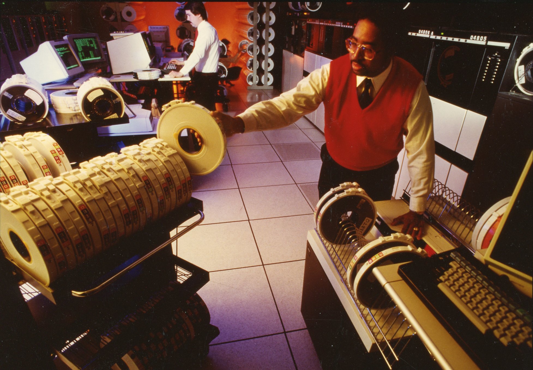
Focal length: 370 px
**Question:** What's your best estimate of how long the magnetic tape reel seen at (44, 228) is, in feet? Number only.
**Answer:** 0.7

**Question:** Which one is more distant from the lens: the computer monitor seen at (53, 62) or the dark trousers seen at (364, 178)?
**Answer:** computer monitor

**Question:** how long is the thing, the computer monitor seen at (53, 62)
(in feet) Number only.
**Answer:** 1.3

